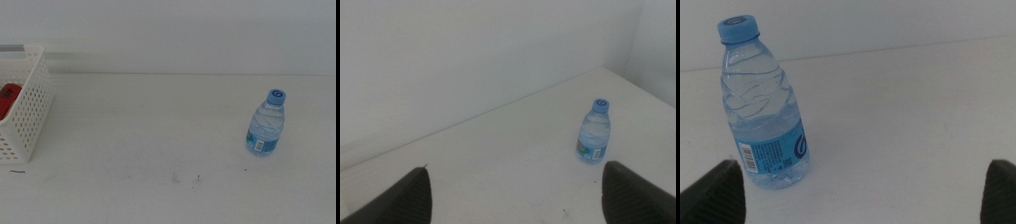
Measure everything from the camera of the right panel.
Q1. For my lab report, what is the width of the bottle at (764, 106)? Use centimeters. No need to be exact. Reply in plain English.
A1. Width-wise, the bottle at (764, 106) comes in at 6 cm.

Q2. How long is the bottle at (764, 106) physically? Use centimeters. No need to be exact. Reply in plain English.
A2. The longest visible dimension of the bottle at (764, 106) is 17 cm.

